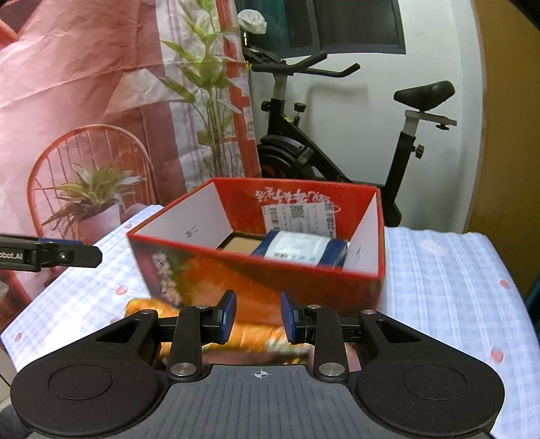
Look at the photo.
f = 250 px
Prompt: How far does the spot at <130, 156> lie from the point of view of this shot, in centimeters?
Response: It's about 65.8 centimeters away.

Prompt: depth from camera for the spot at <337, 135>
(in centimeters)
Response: 118.3 centimeters.

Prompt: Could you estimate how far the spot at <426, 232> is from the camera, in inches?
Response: I'd say 18.3 inches.

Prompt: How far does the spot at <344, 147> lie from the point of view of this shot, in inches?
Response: Roughly 46.9 inches from the viewpoint.

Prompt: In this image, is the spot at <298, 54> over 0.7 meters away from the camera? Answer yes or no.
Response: Yes

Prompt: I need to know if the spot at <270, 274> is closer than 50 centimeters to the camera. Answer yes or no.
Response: Yes

